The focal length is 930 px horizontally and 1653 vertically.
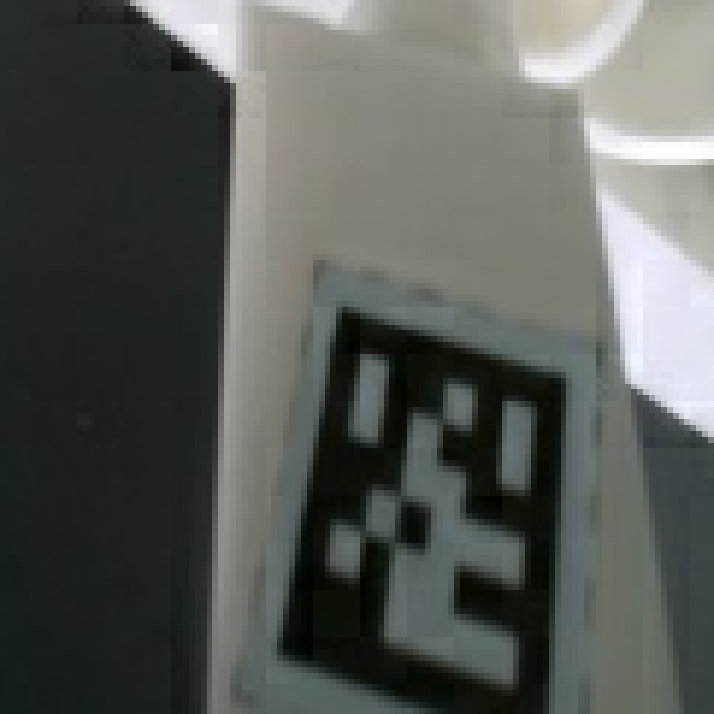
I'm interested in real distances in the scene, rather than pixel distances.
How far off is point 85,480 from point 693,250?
6.53 inches

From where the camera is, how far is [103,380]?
0.783 feet

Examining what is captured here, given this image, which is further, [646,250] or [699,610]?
[699,610]

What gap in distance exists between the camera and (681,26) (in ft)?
0.521

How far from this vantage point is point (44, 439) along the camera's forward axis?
252 mm

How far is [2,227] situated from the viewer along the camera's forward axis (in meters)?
0.221

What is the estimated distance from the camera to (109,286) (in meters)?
0.225

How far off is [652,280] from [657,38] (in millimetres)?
24

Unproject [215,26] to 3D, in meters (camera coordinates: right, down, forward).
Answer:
(-0.023, -0.030, 0.152)

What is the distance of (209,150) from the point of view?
20.3 cm

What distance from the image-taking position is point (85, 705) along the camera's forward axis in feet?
1.009

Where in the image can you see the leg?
[421, 463]

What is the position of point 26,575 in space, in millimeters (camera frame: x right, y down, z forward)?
(-98, 37, 280)

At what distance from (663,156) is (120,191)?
0.119 meters

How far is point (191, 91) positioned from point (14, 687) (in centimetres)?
16.4

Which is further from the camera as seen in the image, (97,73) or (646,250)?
(97,73)

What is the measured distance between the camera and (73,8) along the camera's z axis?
19.3 centimetres
